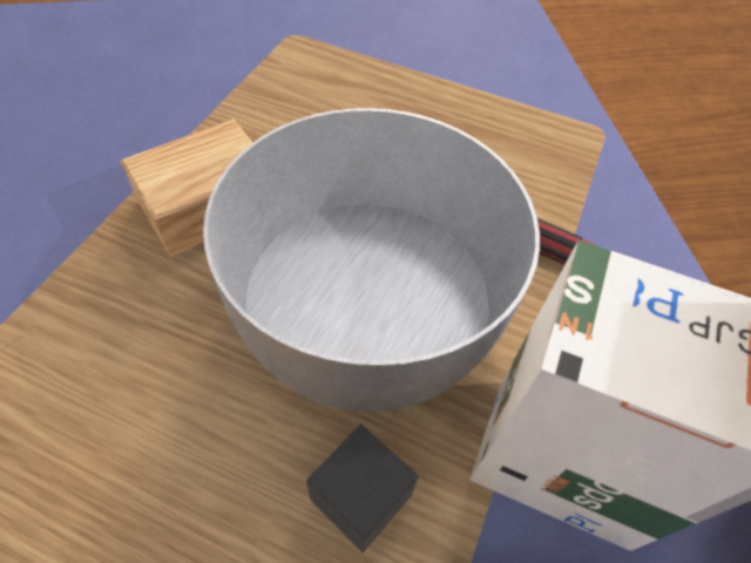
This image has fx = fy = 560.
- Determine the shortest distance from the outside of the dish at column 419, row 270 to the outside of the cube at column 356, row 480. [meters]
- 0.011 metres
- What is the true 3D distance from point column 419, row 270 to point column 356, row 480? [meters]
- 0.131 metres
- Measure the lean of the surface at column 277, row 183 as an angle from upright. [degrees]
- 5 degrees
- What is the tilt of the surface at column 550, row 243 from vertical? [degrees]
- 38 degrees
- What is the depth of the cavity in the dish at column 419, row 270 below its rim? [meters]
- 0.064 metres
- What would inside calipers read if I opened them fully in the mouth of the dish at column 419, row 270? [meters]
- 0.144 metres
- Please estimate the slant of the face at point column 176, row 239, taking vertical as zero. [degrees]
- 0 degrees
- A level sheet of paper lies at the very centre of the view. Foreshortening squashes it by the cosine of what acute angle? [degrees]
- 35 degrees
